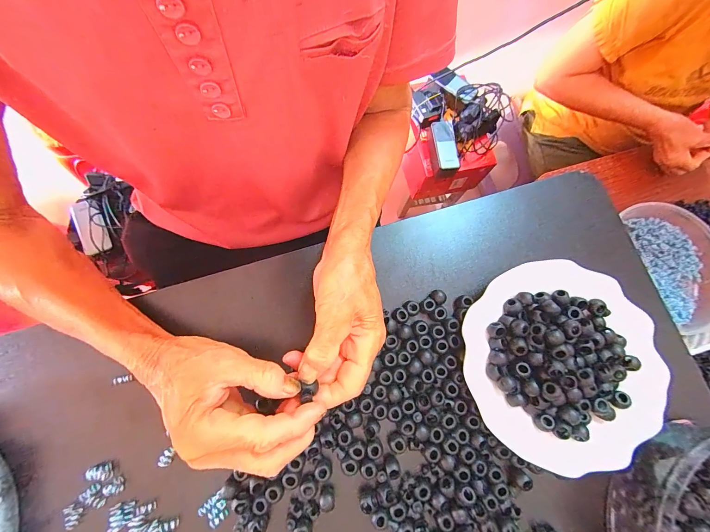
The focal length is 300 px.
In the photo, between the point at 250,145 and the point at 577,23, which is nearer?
the point at 250,145

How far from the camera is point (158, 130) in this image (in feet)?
0.756

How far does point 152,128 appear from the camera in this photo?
22.6cm

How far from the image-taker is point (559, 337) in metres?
0.262

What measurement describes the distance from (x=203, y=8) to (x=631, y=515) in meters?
0.480

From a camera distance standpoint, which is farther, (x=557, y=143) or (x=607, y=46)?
(x=557, y=143)

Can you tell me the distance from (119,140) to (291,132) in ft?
0.442

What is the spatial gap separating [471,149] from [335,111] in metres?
0.638

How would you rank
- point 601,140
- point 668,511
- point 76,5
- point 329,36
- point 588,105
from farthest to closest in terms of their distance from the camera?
1. point 601,140
2. point 588,105
3. point 668,511
4. point 329,36
5. point 76,5

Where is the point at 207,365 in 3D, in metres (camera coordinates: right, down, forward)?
(-0.100, 0.068, 0.203)

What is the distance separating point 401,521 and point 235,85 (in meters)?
0.361

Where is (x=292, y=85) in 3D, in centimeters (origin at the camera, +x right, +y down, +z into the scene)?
(-4.7, -13.6, 22.6)

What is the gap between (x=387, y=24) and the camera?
22.5 cm

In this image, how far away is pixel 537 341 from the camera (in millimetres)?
267

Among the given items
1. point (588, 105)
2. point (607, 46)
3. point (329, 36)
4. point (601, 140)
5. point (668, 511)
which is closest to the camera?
point (329, 36)

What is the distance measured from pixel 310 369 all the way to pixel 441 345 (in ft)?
0.432

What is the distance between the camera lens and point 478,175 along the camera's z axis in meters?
0.878

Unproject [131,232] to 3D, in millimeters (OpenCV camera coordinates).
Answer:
(-332, -49, 446)

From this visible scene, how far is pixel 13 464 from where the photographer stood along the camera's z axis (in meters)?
0.249

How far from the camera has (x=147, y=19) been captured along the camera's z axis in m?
0.160

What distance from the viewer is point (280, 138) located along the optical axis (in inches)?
10.53

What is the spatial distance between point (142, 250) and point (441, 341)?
432mm

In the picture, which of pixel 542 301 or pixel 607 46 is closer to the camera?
pixel 542 301
